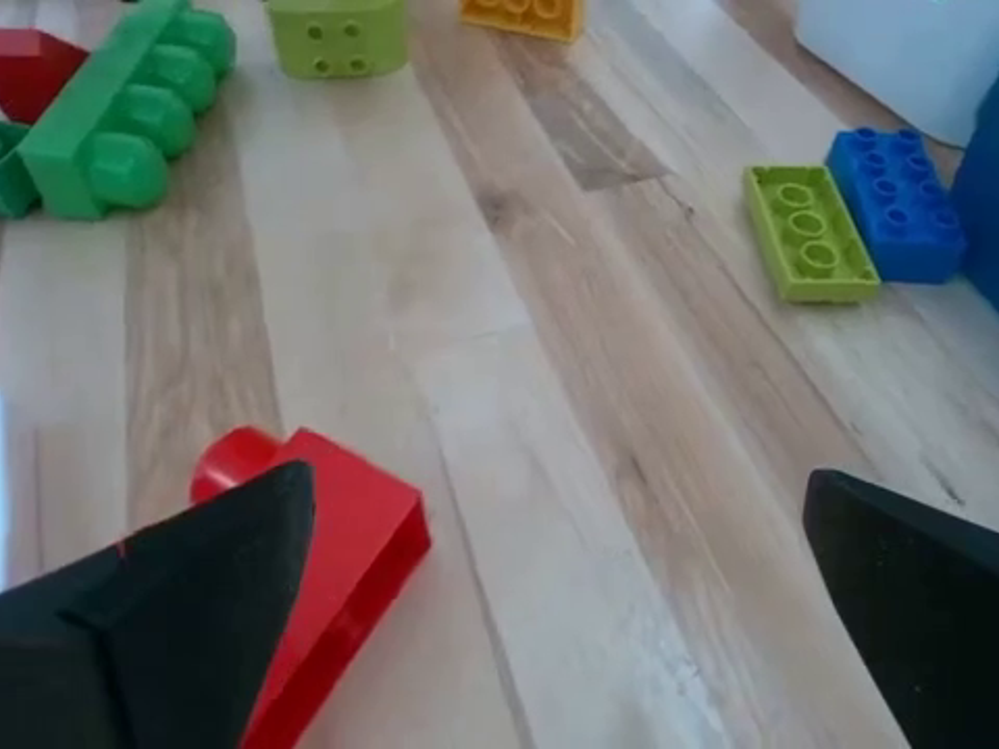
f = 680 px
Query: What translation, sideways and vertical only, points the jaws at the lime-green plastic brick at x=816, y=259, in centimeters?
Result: 10 cm right / 1 cm up
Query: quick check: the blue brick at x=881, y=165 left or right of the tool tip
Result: right
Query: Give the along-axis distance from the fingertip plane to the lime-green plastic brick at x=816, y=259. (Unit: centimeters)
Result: approx. 15 cm
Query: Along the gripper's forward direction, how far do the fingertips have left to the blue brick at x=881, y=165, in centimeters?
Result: approx. 17 cm
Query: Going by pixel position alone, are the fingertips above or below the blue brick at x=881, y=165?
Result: below
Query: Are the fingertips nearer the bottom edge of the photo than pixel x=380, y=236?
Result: yes
